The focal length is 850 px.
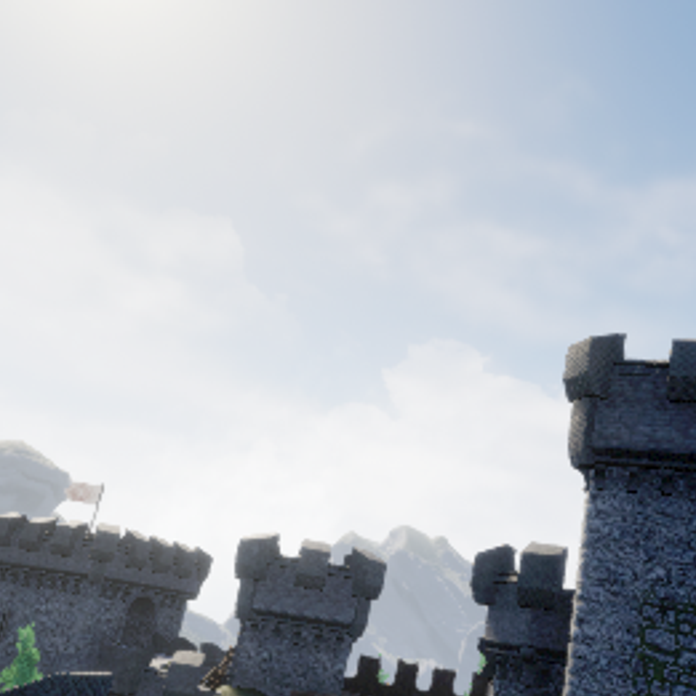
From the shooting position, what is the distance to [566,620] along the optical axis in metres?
27.8

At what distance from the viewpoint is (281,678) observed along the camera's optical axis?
130 ft

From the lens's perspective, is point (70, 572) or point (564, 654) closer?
point (564, 654)

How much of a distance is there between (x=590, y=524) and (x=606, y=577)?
165 centimetres

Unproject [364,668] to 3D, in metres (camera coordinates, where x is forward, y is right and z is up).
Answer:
(41.98, 1.06, -16.05)

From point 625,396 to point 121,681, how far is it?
1114 inches

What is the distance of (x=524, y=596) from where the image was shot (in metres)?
28.3

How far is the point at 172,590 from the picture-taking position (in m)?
60.3

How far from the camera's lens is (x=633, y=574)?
76.3 feet

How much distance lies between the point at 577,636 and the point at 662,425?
661cm

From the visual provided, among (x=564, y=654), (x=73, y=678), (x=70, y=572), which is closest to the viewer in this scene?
(x=73, y=678)

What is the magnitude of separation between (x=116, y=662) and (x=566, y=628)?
35047mm

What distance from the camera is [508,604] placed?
29997mm

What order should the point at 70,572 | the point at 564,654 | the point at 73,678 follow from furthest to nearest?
the point at 70,572 > the point at 564,654 > the point at 73,678

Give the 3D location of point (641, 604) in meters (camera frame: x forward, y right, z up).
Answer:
(22.90, 8.39, -7.32)

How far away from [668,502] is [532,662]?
814 centimetres

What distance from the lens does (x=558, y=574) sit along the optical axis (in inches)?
1106

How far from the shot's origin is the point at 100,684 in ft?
51.7

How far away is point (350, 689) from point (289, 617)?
5.41 metres

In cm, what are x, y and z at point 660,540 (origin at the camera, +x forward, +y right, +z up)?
(2329, 907, -560)

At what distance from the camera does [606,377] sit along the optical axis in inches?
994
